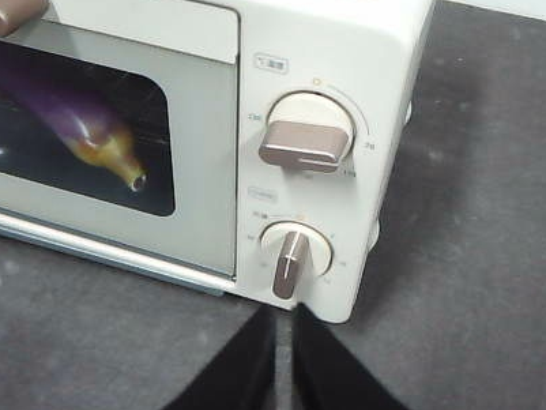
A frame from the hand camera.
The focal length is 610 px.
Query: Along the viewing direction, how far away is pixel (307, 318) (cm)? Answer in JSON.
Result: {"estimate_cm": 10.9}
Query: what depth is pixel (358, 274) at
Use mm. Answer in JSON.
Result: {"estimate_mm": 300}
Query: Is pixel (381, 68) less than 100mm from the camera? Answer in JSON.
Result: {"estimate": false}
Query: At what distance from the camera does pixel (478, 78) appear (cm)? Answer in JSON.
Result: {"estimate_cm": 55.6}
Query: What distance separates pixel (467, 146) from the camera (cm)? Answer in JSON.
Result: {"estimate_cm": 48.7}
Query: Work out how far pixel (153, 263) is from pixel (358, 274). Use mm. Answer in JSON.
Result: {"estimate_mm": 119}
